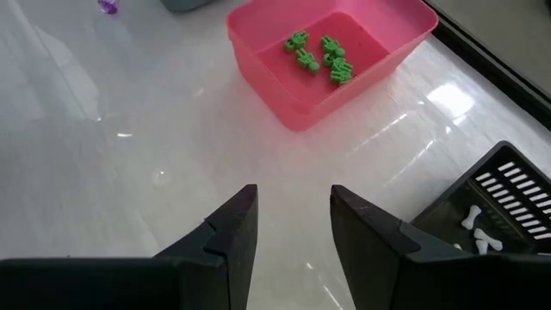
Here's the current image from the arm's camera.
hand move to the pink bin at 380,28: right by 0.116 m, up by 0.078 m, forward by 0.269 m
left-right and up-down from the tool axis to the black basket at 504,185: right by 0.203 m, down by 0.063 m
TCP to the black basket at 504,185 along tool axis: 0.135 m
